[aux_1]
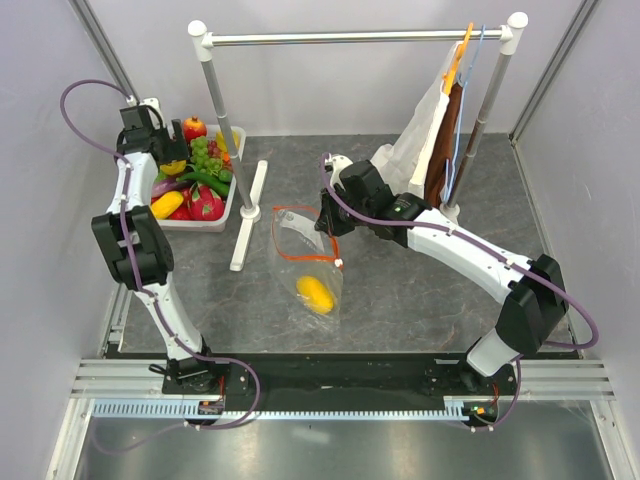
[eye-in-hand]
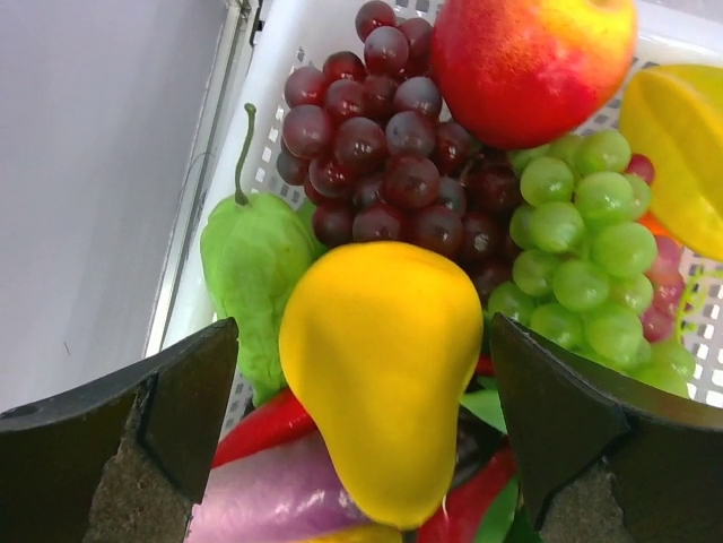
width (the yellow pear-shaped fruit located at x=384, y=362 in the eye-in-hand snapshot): 6.0 centimeters
